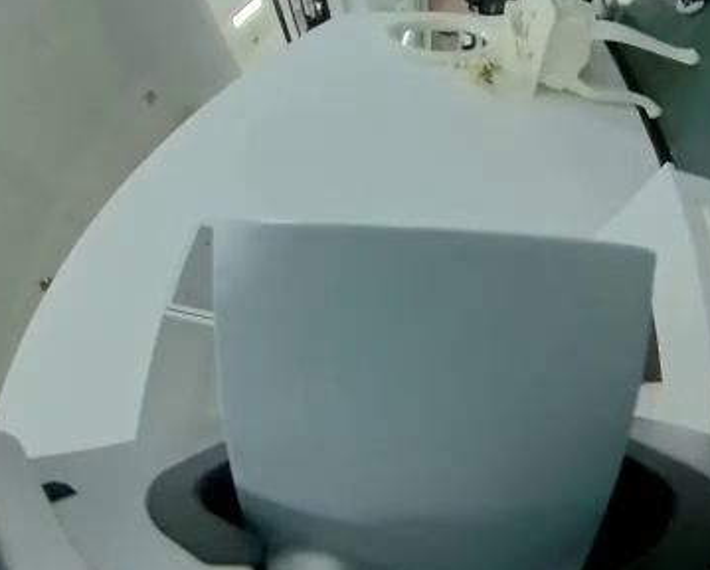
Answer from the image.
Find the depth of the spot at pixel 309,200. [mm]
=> ~1119 mm
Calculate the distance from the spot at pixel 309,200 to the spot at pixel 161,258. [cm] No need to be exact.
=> ~72 cm
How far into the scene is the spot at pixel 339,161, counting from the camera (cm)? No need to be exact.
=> ~118 cm
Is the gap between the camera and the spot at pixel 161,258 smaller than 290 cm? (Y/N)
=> Y
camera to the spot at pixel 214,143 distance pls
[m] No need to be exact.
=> ~1.50 m
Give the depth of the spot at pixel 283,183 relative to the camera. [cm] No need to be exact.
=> ~120 cm
